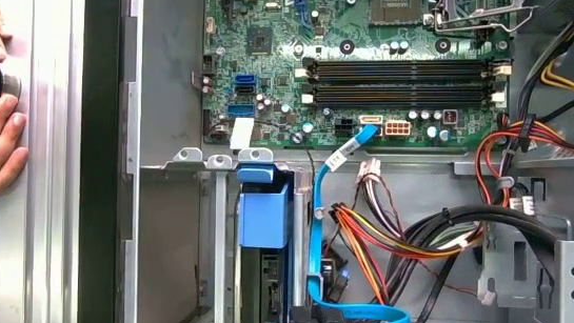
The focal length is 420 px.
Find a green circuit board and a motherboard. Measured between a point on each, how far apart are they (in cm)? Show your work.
Green circuit board: pixel (262, 36), depth ≈ 34.4 cm
Motherboard: pixel (354, 17), depth ≈ 33.5 cm
Difference across the image ≈ 7.6 cm
Depth difference = 34.4 - 33.5 = 0.9 cm
Distance = √(difference across the image² + depth difference²) = √(7.6² + 0.9²) = 7.7 cm
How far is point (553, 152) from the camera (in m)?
0.28
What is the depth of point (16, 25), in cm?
39.5
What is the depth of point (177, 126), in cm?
30.1
